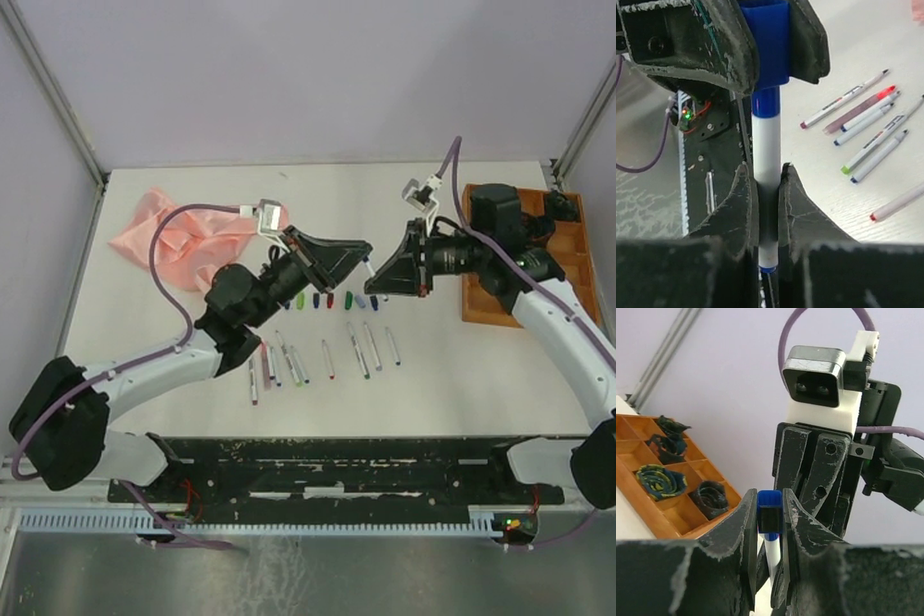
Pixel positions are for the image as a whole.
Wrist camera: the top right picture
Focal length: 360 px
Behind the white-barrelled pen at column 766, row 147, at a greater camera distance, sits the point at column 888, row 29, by 35.9 centimetres.
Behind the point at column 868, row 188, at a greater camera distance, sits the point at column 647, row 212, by 19.8 centimetres.
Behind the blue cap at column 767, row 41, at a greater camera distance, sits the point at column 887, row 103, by 34.6 centimetres.
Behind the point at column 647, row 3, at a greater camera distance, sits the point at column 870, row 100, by 32.0 centimetres.
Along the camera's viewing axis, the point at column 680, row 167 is 61.0 centimetres out.
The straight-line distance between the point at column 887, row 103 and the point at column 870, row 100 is 2.2 centimetres.
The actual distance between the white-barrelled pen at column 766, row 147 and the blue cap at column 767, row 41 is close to 3.7 centimetres.
